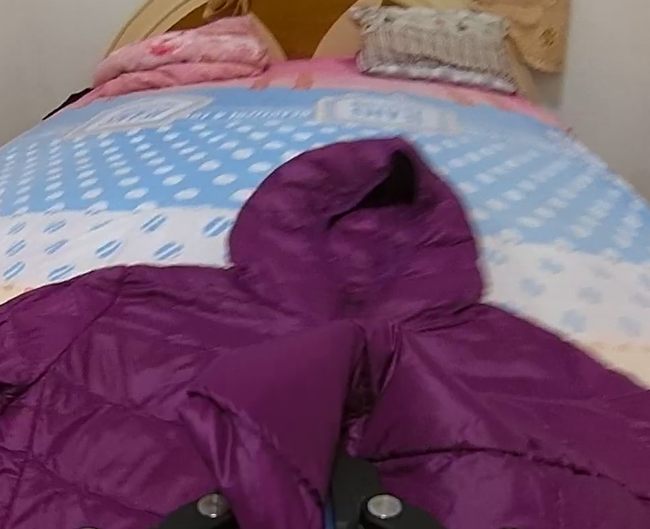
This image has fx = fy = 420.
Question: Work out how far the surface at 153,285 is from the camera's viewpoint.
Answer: Approximately 29.5 cm.

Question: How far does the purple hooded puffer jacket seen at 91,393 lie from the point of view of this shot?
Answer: Approximately 21.0 cm.

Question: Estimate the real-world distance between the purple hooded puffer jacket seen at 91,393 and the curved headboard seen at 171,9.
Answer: Approximately 175.9 cm.

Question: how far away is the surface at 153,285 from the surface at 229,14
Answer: Approximately 154.6 cm.

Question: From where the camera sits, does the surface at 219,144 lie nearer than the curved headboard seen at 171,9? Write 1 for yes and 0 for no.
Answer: 1

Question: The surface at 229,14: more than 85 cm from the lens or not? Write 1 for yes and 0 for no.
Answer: 1

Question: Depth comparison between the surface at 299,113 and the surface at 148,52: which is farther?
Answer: The surface at 148,52.

